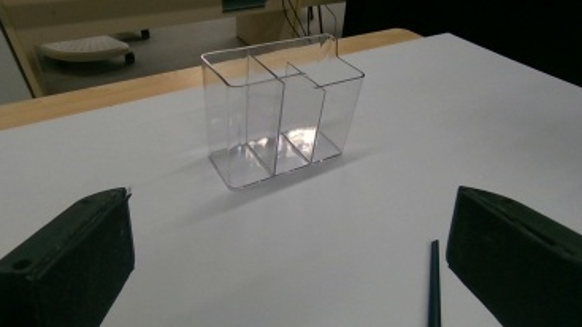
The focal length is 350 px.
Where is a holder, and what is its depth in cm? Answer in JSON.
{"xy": [283, 110], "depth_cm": 26.5}
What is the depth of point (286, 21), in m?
1.702
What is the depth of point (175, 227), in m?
0.273
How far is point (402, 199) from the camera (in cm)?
30.6
